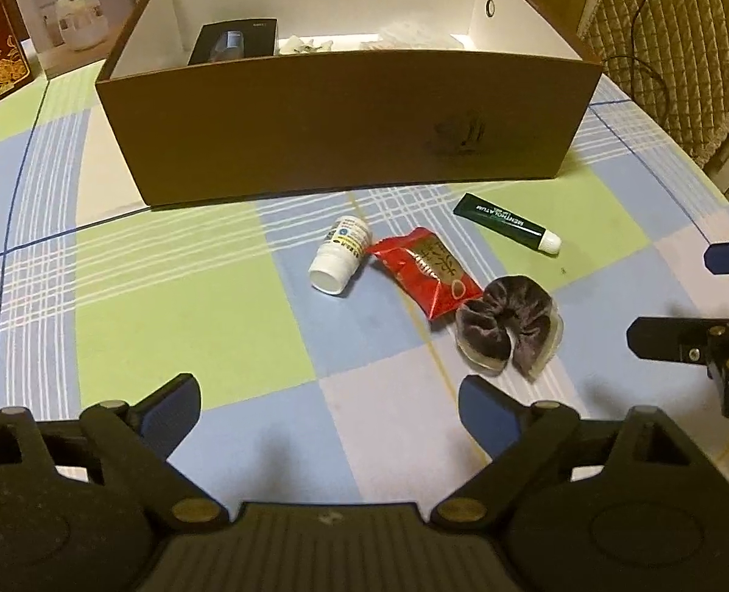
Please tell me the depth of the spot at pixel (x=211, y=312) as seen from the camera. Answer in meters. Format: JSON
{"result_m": 0.279}
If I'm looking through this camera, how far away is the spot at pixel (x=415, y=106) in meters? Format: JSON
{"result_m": 0.276}
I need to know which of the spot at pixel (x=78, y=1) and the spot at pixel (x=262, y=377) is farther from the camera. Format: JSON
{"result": "spot at pixel (x=78, y=1)"}
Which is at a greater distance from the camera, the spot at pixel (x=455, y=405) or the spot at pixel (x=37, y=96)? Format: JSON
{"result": "spot at pixel (x=37, y=96)"}
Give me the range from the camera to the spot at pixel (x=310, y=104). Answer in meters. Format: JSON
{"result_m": 0.263}
